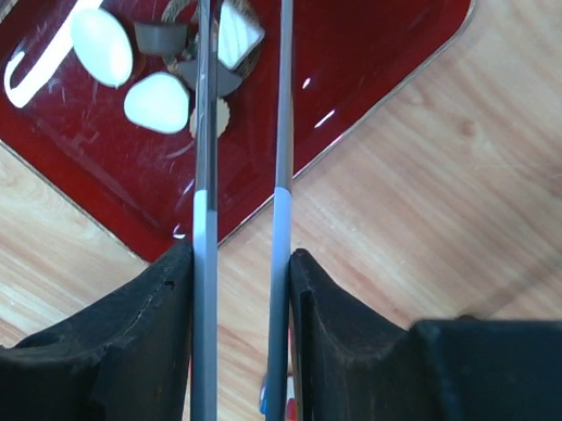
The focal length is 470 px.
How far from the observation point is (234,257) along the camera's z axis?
303mm

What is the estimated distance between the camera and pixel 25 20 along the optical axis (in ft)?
0.775

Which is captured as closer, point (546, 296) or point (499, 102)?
point (499, 102)

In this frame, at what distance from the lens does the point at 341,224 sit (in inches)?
11.59

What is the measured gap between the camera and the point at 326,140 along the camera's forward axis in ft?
0.871

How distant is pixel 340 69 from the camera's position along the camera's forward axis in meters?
0.255

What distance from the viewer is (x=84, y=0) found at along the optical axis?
23.6 centimetres

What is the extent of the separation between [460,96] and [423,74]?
0.025 m

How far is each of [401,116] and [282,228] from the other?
6.16 inches

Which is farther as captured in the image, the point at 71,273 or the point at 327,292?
the point at 71,273

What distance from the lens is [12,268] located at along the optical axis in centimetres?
30.4

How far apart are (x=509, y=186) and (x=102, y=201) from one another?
24.5cm

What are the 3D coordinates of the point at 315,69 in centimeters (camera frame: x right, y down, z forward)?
(1.9, -7.7, 25.4)

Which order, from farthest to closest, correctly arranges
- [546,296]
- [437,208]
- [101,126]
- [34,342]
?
1. [546,296]
2. [437,208]
3. [101,126]
4. [34,342]

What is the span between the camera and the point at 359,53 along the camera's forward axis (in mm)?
251

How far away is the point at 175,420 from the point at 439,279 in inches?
9.19

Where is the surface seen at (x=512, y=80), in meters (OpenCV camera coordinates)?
(0.128, -0.072, 0.261)

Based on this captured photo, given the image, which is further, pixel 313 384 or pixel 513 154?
pixel 513 154

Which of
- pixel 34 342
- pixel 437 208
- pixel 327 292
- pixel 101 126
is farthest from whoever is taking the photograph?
pixel 437 208

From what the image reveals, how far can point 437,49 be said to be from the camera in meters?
0.238

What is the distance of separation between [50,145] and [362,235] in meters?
0.197

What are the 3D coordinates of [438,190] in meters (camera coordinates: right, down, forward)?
(0.095, -0.012, 0.287)

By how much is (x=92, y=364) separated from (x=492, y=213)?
28.0cm
